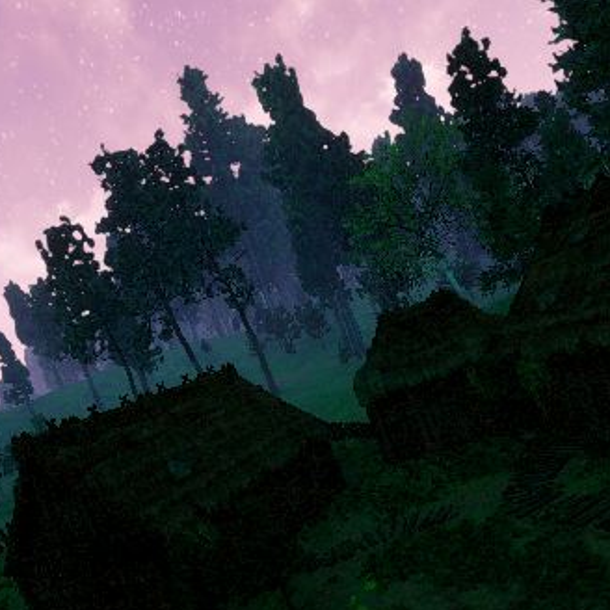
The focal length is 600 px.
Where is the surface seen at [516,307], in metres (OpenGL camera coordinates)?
(8.43, -0.22, -23.58)

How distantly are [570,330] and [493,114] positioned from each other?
44.6 m

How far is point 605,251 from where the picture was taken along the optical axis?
1916 cm

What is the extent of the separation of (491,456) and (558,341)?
196 inches

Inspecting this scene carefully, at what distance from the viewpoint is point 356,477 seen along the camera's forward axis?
28635 mm

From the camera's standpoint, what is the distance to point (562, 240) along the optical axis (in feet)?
73.9

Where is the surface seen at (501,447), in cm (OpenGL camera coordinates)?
(761, -550, -2199)

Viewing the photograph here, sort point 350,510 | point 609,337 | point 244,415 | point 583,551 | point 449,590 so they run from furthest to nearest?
1. point 244,415
2. point 350,510
3. point 609,337
4. point 449,590
5. point 583,551

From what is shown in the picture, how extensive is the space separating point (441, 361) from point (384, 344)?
3.13 meters

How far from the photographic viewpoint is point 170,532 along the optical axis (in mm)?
18874

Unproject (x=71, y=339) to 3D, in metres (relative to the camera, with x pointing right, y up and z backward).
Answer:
(-27.68, -4.61, -72.94)

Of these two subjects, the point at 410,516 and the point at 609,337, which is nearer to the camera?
the point at 609,337

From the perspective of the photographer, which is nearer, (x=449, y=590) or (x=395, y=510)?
(x=449, y=590)

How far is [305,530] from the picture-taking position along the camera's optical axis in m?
23.9

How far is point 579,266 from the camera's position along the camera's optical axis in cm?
2011

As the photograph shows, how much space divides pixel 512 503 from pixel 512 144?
50.9 m

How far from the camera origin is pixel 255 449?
2470cm

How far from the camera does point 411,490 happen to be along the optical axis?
2224cm

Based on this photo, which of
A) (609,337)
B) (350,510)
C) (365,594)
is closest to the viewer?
(365,594)

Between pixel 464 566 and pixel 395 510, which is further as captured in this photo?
pixel 395 510

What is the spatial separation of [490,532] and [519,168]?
47.7m

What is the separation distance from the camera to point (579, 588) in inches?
408

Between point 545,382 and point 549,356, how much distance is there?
1727 millimetres
